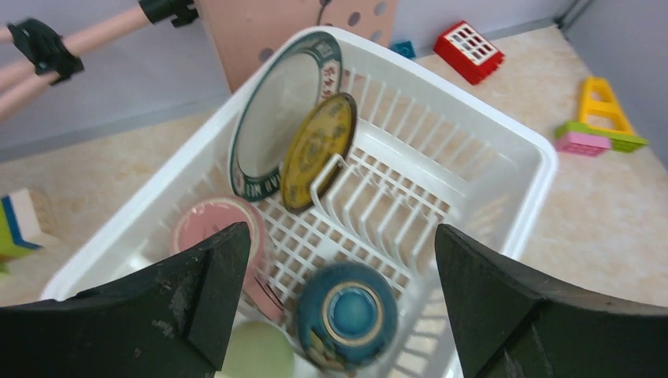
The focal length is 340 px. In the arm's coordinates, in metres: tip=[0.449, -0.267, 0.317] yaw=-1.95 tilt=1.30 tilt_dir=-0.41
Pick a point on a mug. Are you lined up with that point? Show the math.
Mug: at (219, 212)
Going straight down, the gripper lands at: (318, 298)
Error right in the picture ≈ -0.096 m
Error up in the picture ≈ 0.067 m
Picture right, in the arm's axes = (cos(yaw), sin(yaw)) = (cos(-1.95), sin(-1.95)) = (-0.370, -0.929)
Picture up, in the arm's axes = (-sin(yaw), cos(yaw)) = (0.929, -0.370)
Move = error right × picture right + error up × picture up = -0.096 × (-0.370, -0.929) + 0.067 × (0.929, -0.370) = (0.098, 0.064) m
Goal = tip + move = (0.449, -0.267) + (0.098, 0.064) = (0.547, -0.203) m
Distance to move = √(0.098² + 0.064²) = 0.117 m
Lined up (within 0.02 m)? 0.117 ≥ 0.02, so no
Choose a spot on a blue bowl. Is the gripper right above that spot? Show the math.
Blue bowl: at (346, 303)
Going straight down, the gripper lands at: (318, 298)
Error right in the picture ≈ 0.029 m
Error up in the picture ≈ -0.006 m
Picture right, in the arm's axes = (cos(yaw), sin(yaw)) = (cos(-1.95), sin(-1.95)) = (-0.370, -0.929)
Picture up, in the arm's axes = (-sin(yaw), cos(yaw)) = (0.929, -0.370)
Move = error right × picture right + error up × picture up = 0.029 × (-0.370, -0.929) + (-0.006) × (0.929, -0.370) = (-0.016, -0.025) m
Goal = tip + move = (0.449, -0.267) + (-0.016, -0.025) = (0.433, -0.292) m
Distance to move = √((-0.016)² + (-0.025)²) = 0.030 m
Lined up (within 0.02 m)? 0.030 ≥ 0.02, so no
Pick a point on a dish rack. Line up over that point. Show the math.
Dish rack: at (446, 164)
Going straight down, the gripper lands at: (318, 298)
Error right in the picture ≈ 0.170 m
Error up in the picture ≈ 0.180 m
Picture right, in the arm's axes = (cos(yaw), sin(yaw)) = (cos(-1.95), sin(-1.95)) = (-0.370, -0.929)
Picture up, in the arm's axes = (-sin(yaw), cos(yaw)) = (0.929, -0.370)
Move = error right × picture right + error up × picture up = 0.170 × (-0.370, -0.929) + 0.180 × (0.929, -0.370) = (0.104, -0.225) m
Goal = tip + move = (0.449, -0.267) + (0.104, -0.225) = (0.553, -0.492) m
Distance to move = √(0.104² + (-0.225)²) = 0.248 m
Lined up already (within 0.02 m)? 0.248 ≥ 0.02, so no
